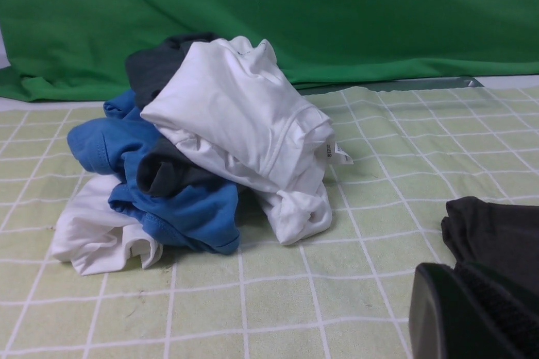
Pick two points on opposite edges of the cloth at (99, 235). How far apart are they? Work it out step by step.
Real size ≈ 5.6 cm
Endpoints: (61, 261), (129, 216)
Apparent size = √((129 - 61)² + (261 - 216)²) = 82 px
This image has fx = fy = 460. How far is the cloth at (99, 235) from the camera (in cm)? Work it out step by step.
Distance = focal length × real size / apparent size = 460 × 5.6 / 82 = 31.4 cm
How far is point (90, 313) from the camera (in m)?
0.30
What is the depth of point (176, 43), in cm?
48.2
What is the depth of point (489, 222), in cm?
35.7
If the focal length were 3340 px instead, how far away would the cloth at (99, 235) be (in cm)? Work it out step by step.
Distance = focal length × real size / apparent size = 3340 × 5.6 / 82 = 228.1 cm
